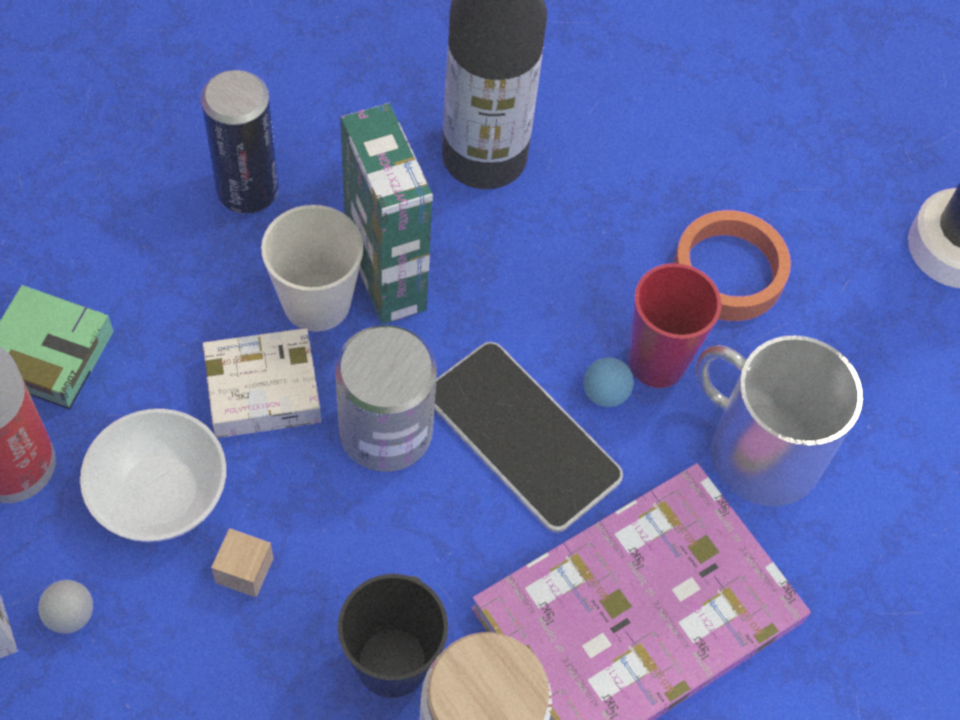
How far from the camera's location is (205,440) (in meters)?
1.171

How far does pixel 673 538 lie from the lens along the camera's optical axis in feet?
3.792

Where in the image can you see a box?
(53, 343)

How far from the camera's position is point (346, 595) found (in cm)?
114.5

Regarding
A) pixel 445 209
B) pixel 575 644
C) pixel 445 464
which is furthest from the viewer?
pixel 445 209

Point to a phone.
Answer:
(525, 437)

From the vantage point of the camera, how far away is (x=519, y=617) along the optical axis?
1119 mm

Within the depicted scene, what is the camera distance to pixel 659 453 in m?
1.216

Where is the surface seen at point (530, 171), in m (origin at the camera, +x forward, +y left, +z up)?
(1.339, -0.044, 0.165)

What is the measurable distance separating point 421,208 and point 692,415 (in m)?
0.287

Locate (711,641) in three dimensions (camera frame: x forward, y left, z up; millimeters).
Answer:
(1119, -170, -206)

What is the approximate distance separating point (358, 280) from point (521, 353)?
15.1 centimetres

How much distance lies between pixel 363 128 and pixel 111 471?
0.326 metres

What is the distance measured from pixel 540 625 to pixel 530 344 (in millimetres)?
249

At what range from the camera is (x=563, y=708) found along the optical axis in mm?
1089

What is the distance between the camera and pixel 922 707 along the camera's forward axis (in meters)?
1.129

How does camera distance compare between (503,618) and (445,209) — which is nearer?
(503,618)

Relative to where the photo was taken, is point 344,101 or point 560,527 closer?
point 560,527

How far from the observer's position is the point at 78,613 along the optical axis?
109.5 centimetres
